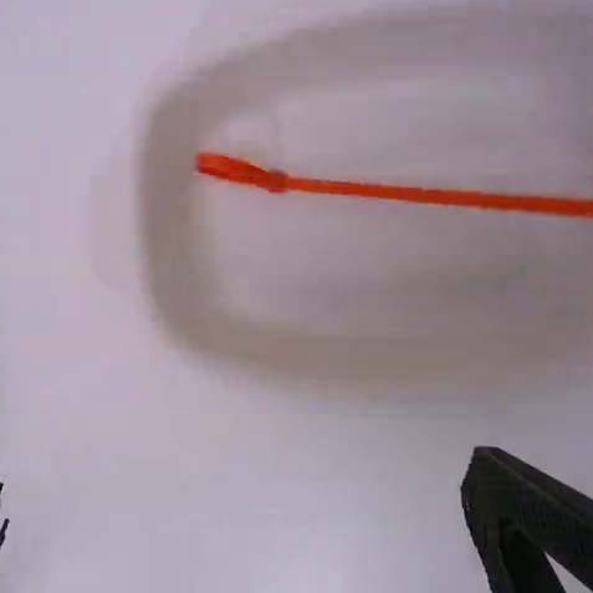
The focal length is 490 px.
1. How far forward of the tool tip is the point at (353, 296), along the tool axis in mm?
124 millimeters.
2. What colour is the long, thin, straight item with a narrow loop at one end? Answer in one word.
Orange
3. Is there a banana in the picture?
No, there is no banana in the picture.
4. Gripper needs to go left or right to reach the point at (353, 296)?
Right.
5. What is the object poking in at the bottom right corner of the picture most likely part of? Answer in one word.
Gripper
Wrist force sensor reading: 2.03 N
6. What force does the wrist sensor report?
2.03 N
